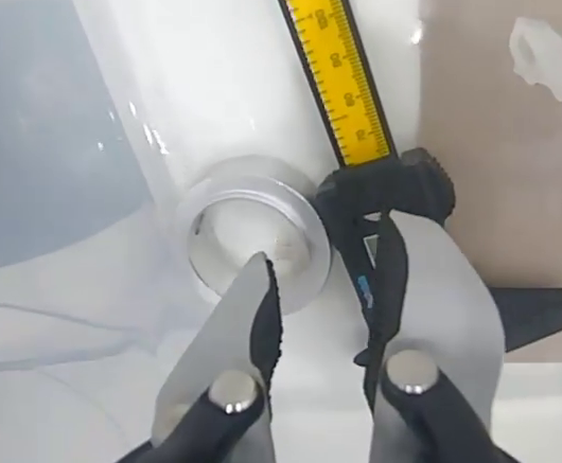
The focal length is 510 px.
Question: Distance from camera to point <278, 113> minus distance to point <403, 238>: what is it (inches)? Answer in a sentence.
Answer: The offset in depth of point <278, 113> relative to point <403, 238> is 1.5 inches.

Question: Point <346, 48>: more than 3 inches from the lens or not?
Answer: yep

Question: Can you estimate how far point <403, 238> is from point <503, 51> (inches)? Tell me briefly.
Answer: Going straight from point <503, 51> to point <403, 238> covers 2.3 inches.

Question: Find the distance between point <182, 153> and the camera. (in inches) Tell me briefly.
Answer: From the lens, point <182, 153> is about 6.1 inches away.

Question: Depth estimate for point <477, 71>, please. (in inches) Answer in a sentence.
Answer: From the viewpoint of this photo, point <477, 71> is 5.0 inches away.

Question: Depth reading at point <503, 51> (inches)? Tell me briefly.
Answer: The camera depth at point <503, 51> is 4.9 inches.

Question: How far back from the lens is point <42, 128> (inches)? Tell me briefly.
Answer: In camera coordinates, point <42, 128> has a depth of 6.3 inches.

